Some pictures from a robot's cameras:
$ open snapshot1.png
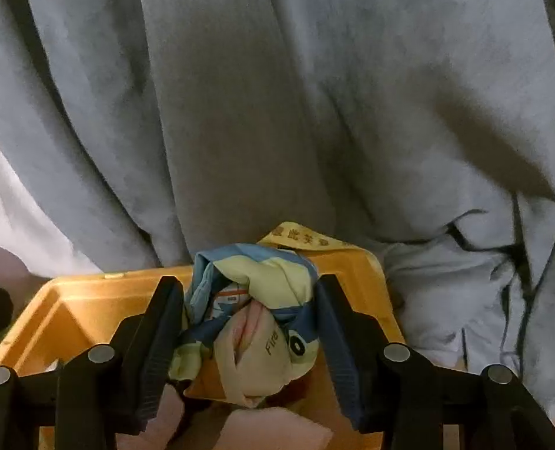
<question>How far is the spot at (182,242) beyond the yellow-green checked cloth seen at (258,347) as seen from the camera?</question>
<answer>22.4 cm.</answer>
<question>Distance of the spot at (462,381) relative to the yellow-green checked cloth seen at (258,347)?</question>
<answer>6.3 cm.</answer>
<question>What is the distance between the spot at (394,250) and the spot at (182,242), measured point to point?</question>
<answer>22.0 cm.</answer>
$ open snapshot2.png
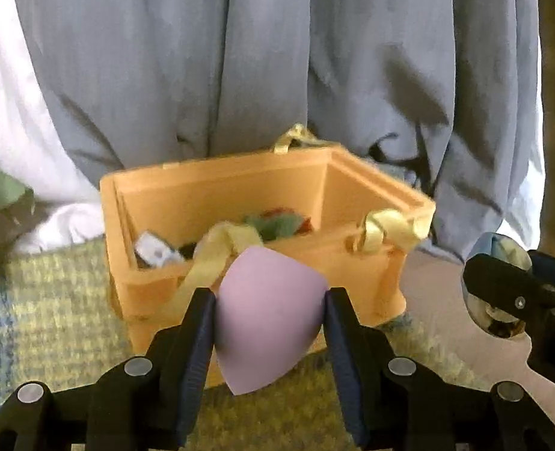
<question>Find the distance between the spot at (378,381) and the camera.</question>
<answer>7.4 cm.</answer>
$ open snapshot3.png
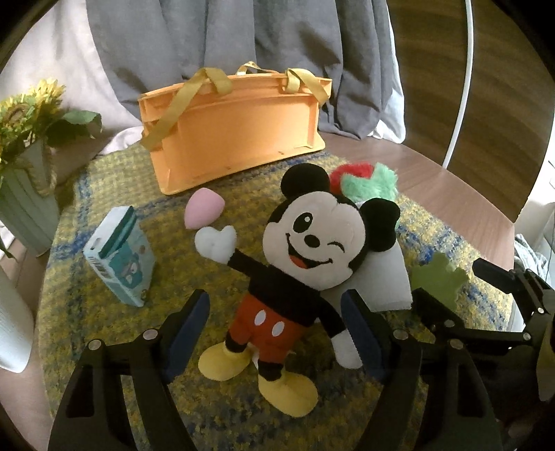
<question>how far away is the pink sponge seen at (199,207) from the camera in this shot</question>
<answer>20.8 cm.</answer>
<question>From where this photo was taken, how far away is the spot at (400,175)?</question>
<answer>33.8 cm.</answer>
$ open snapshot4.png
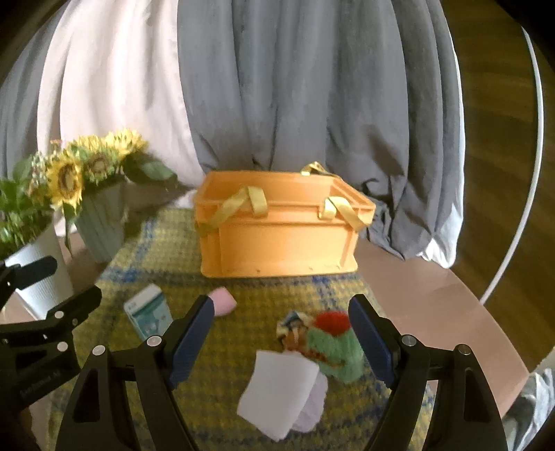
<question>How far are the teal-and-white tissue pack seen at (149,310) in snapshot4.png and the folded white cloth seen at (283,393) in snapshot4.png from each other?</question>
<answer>17.0 cm.</answer>
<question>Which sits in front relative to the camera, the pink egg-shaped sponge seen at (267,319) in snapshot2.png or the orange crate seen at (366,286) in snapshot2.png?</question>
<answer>The pink egg-shaped sponge.</answer>
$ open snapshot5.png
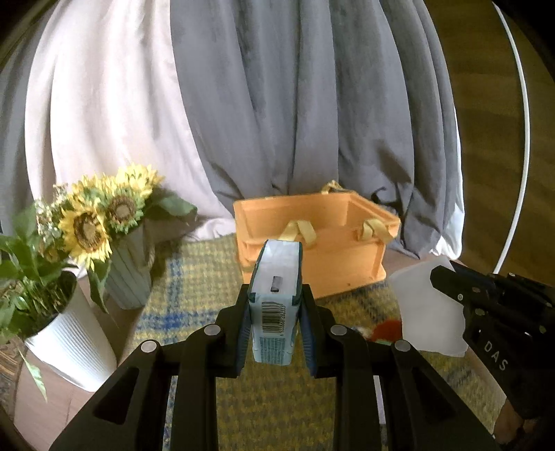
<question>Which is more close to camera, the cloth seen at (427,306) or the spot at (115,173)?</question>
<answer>The cloth seen at (427,306).</answer>
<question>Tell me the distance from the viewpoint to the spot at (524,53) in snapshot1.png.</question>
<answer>16.4 cm.</answer>
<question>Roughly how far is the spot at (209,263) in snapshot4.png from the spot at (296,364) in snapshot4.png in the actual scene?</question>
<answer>22.9 cm.</answer>
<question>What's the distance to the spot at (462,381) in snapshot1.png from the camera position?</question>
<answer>7.5 cm.</answer>
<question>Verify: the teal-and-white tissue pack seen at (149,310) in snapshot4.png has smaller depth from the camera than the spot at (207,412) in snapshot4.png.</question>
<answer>No.</answer>
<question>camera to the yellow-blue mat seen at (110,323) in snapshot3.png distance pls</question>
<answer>13.4 cm.</answer>
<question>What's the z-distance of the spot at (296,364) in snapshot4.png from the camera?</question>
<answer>17.3 cm.</answer>
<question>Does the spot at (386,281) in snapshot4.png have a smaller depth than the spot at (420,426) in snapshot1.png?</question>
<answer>No.</answer>
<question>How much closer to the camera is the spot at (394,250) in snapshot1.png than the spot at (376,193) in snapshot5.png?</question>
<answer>17.9 cm.</answer>
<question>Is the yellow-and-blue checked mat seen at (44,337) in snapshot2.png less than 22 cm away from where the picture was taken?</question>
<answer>No.</answer>
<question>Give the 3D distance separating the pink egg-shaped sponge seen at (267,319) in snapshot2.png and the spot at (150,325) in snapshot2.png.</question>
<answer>16.5 cm.</answer>
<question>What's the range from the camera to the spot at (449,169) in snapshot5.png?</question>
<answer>37.7 cm.</answer>
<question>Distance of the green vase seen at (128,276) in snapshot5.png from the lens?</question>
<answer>31.5 cm.</answer>
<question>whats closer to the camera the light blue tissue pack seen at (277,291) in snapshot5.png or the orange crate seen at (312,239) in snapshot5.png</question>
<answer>The light blue tissue pack.</answer>
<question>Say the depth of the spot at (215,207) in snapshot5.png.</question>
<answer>53.9 cm.</answer>
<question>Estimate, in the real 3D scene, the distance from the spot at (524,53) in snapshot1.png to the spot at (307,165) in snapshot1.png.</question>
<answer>18.6 cm.</answer>
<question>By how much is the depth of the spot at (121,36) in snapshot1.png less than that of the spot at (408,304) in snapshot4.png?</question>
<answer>9.3 cm.</answer>
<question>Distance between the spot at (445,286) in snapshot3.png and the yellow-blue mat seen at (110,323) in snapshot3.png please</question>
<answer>29.0 cm.</answer>
